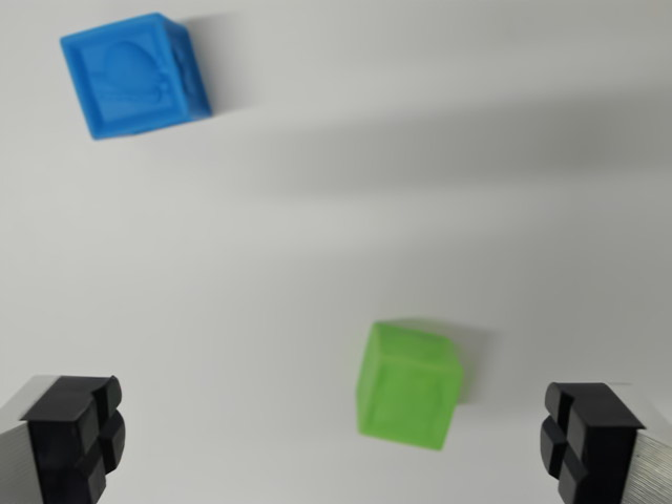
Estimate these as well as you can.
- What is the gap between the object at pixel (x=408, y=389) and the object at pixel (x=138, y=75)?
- roughly 16 centimetres
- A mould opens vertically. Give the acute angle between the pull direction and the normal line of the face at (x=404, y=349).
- roughly 90 degrees
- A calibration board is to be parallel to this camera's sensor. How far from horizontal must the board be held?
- roughly 13 degrees
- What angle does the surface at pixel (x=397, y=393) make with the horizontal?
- roughly 4 degrees
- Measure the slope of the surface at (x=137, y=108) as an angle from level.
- roughly 1 degree
